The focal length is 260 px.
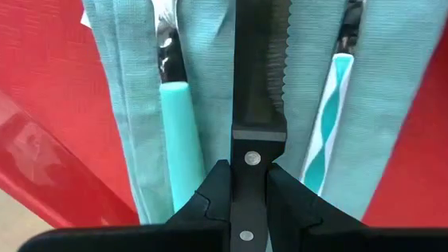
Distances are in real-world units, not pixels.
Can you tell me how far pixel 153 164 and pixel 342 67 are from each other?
3.50 inches

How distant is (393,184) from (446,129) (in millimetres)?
37

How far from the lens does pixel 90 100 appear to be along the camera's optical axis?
4.40 inches

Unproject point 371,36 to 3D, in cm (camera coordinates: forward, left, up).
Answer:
(8.9, -5.2, 3.1)

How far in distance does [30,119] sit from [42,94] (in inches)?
0.73

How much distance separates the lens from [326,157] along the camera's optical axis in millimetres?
112

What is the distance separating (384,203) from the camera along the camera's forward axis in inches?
5.52

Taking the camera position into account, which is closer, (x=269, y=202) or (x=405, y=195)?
(x=269, y=202)

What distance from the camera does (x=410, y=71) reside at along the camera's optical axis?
3.74 inches

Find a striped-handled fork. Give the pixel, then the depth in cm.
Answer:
[329, 122], 10.5 cm

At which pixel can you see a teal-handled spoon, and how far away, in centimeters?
(179, 137), 10.4 centimeters

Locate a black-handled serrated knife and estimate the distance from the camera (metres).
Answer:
(255, 57), 0.090 metres

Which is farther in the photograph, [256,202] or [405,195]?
[405,195]

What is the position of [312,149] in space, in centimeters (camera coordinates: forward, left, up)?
(11.1, -3.8, -1.0)

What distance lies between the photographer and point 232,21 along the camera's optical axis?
0.297ft

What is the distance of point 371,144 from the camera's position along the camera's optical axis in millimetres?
111

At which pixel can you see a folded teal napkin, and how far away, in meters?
(212, 65), 0.098 meters

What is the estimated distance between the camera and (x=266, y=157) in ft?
0.312

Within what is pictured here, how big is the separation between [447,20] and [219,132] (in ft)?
0.308

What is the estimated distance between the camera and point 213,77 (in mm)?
100
